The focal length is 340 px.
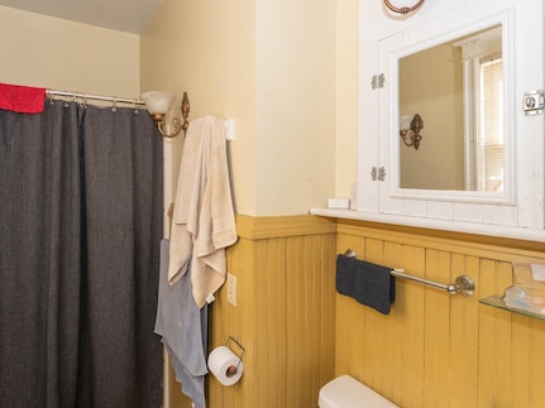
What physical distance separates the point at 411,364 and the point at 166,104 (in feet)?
5.16

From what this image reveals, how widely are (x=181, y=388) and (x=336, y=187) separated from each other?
1305mm

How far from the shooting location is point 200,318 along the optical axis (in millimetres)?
1493

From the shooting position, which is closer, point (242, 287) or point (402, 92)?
point (402, 92)

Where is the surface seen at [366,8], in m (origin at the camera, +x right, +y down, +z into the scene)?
(0.34, -0.70, 1.18)

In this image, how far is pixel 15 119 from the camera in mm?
1647

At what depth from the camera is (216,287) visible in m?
1.42

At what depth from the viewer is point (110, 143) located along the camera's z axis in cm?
182

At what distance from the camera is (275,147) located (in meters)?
1.24

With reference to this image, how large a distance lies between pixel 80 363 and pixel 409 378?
5.48 ft

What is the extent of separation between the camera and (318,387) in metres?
1.40

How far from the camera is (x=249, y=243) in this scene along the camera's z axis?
123 centimetres

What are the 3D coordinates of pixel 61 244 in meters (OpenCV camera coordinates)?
(-1.07, 0.20, 1.76)

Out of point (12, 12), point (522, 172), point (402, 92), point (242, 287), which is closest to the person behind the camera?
point (522, 172)

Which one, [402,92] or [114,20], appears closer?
[402,92]

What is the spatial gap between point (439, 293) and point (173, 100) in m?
1.54

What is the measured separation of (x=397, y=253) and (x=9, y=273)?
1759 mm

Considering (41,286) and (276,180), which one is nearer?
(276,180)

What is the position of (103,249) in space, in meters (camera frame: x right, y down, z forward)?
(-0.88, 0.23, 1.81)

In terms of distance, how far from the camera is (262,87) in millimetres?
1193

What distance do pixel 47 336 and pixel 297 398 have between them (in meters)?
1.27

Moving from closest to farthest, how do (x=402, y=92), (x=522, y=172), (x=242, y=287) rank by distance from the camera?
(x=522, y=172) → (x=402, y=92) → (x=242, y=287)

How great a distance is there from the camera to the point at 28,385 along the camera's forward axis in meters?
1.72
